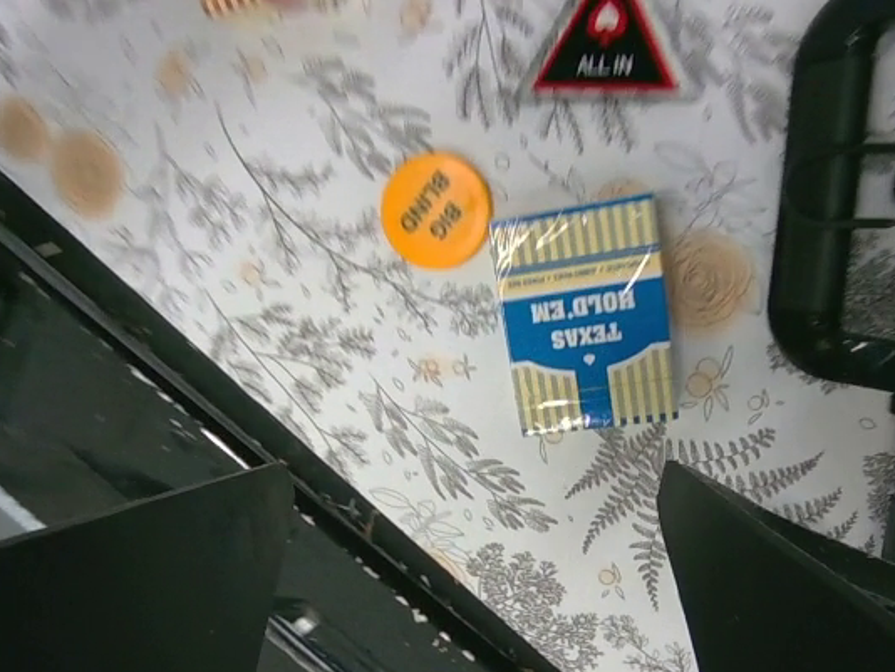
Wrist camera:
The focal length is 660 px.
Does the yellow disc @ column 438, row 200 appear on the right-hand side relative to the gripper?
Nope.
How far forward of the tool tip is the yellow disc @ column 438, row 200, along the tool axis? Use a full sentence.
The approach-axis offset between the TCP and the yellow disc @ column 438, row 200 is 164 millimeters.
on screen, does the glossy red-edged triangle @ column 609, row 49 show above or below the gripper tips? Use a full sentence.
The glossy red-edged triangle @ column 609, row 49 appears above the gripper tips in the photo.
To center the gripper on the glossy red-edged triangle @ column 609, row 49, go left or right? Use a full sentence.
Measured against the claw, the glossy red-edged triangle @ column 609, row 49 lies right.
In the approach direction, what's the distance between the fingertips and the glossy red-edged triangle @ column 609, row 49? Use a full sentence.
In the pointing direction, the distance still to close between the jaws and the glossy red-edged triangle @ column 609, row 49 is 182 millimeters.
